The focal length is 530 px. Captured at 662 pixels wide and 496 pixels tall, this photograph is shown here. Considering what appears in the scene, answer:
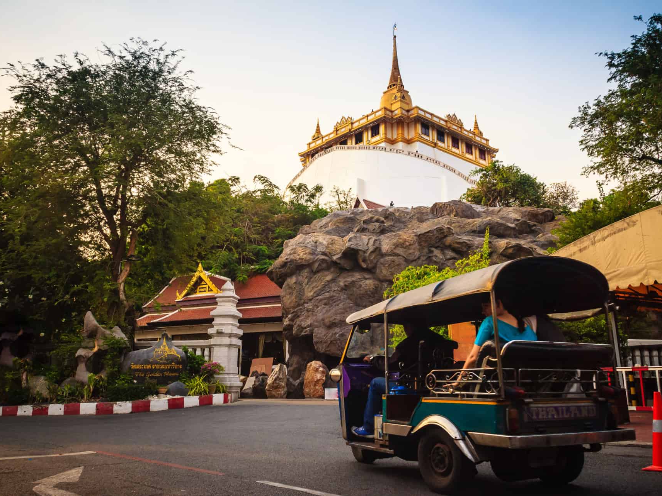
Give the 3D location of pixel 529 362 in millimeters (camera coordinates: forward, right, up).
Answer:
(4040, 1529, -880)

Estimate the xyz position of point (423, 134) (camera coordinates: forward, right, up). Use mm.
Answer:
(56060, 9851, 12149)

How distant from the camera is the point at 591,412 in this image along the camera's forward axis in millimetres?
4155

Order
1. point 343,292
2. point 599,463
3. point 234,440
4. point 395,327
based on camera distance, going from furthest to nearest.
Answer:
point 343,292
point 395,327
point 234,440
point 599,463

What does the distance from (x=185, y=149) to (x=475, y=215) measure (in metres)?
17.3

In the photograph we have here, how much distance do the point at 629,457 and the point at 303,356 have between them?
761 inches

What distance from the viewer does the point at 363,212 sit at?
28.3 m

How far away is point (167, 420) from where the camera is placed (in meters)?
10.7

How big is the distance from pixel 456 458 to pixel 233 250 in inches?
1136

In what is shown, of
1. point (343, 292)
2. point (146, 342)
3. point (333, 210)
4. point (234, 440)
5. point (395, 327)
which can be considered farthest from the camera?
point (333, 210)

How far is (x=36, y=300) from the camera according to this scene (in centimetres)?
1579

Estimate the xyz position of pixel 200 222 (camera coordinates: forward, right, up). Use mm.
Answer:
(16667, -4105, 817)

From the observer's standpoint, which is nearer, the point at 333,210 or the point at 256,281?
the point at 256,281

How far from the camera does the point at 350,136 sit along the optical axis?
59324 mm

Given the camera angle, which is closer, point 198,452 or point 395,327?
point 198,452

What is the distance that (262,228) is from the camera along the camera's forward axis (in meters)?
36.4

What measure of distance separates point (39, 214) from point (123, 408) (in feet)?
20.5

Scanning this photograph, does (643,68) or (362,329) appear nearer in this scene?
(362,329)

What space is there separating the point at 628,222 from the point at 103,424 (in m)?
9.70

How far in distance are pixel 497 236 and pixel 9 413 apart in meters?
21.1

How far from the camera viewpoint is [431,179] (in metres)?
51.9

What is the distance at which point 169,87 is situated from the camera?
16959 mm

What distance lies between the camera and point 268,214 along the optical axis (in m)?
37.6
